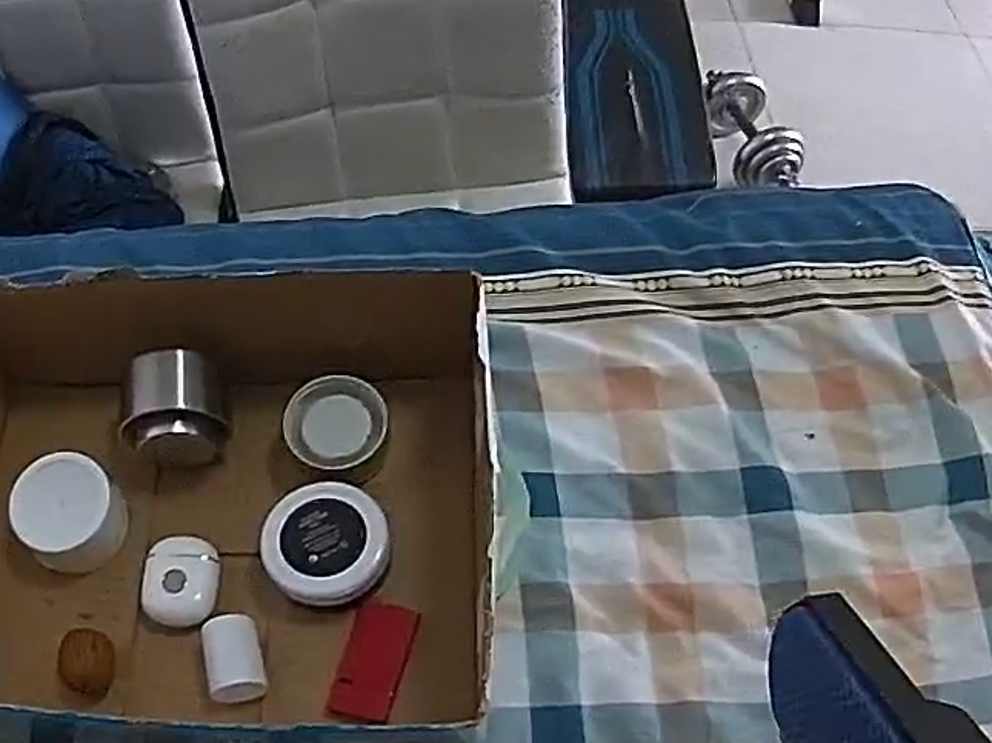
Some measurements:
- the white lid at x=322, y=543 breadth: 7.4 centimeters
